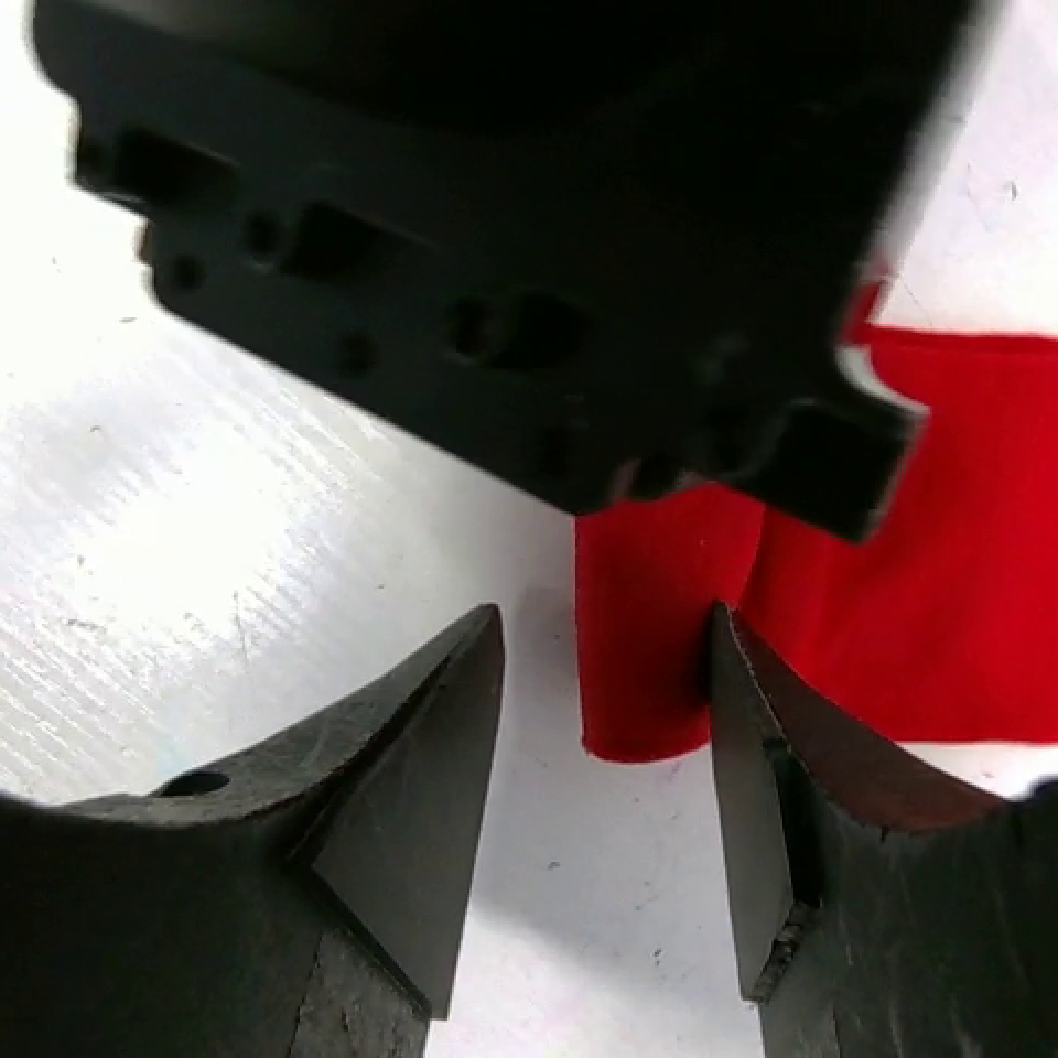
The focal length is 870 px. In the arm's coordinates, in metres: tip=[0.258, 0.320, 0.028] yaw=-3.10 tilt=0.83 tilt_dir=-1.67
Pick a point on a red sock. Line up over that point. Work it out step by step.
Red sock: at (660, 640)
Spot straight below the gripper: (599, 627)
Offset right in the picture ≈ 0.012 m
Offset up in the picture ≈ -0.003 m
Picture right, in the arm's axes = (cos(yaw), sin(yaw)) = (cos(-3.10), sin(-3.10)) = (-0.999, -0.042)
Picture up, in the arm's axes = (-sin(yaw), cos(yaw)) = (0.042, -0.999)
Move = offset right * picture right + offset up * picture up = 0.012 * (-0.999, -0.042) + (-0.003) * (0.042, -0.999) = (-0.012, 0.002) m
Goal = tip + move = (0.258, 0.320) + (-0.012, 0.002) = (0.246, 0.322) m
Length of the move = sqrt((-0.012)^2 + 0.002^2) = 0.012 m
Already lined up (within 0.02 m)? 0.012 < 0.02, so yes
